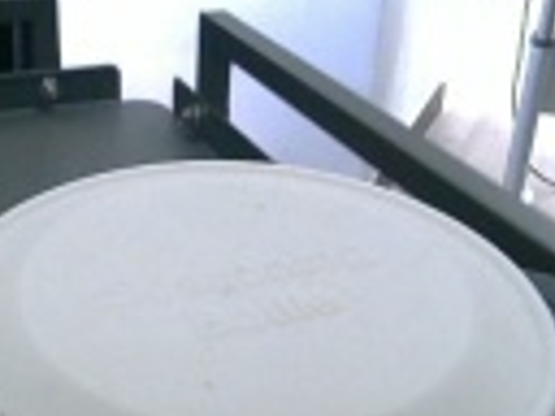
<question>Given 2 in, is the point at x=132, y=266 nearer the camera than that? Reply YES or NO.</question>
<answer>NO.</answer>
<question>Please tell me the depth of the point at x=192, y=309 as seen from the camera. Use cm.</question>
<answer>Approximately 8.3 cm.</answer>
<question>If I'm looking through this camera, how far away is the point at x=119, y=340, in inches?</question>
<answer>Approximately 3.1 in.</answer>
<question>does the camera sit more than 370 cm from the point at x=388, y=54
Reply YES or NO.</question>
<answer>NO.</answer>
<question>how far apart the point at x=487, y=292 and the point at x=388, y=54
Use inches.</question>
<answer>Approximately 69.5 in.</answer>
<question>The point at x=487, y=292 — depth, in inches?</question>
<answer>Approximately 3.5 in.</answer>
